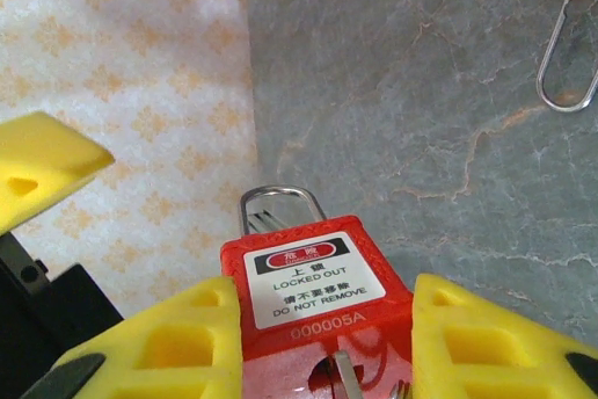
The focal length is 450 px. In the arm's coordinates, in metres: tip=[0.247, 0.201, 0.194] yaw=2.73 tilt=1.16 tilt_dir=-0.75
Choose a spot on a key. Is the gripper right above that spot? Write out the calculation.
Key: pixel (345, 382)
Where the gripper would land: (333, 302)
Error right in the image ≈ 0.011 m
Error up in the image ≈ -0.010 m
Image right, in the arm's axes = (cos(yaw), sin(yaw)) = (cos(2.73), sin(2.73)) = (-0.916, 0.400)
Image up, in the arm's axes = (-sin(yaw), cos(yaw)) = (-0.400, -0.916)
Move = error right × image right + error up × image up = 0.011 × (-0.916, 0.400) + (-0.010) × (-0.400, -0.916) = (-0.006, 0.014) m
Goal = tip + move = (0.247, 0.201) + (-0.006, 0.014) = (0.241, 0.215) m
Distance to move = √((-0.006)² + 0.014²) = 0.015 m
Lined up (within 0.02 m)? 0.015 < 0.02, so yes
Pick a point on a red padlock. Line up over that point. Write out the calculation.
Red padlock: pixel (313, 281)
Where the gripper would land: (333, 302)
Error right in the image ≈ -0.007 m
Error up in the image ≈ 0.003 m
Image right, in the arm's axes = (cos(yaw), sin(yaw)) = (cos(2.73), sin(2.73)) = (-0.916, 0.400)
Image up, in the arm's axes = (-sin(yaw), cos(yaw)) = (-0.400, -0.916)
Move = error right × image right + error up × image up = -0.007 × (-0.916, 0.400) + 0.003 × (-0.400, -0.916) = (0.005, -0.006) m
Goal = tip + move = (0.247, 0.201) + (0.005, -0.006) = (0.252, 0.195) m
Distance to move = √(0.005² + (-0.006)²) = 0.008 m
Lined up before moving (within 0.02 m)? 0.008 < 0.02, so yes
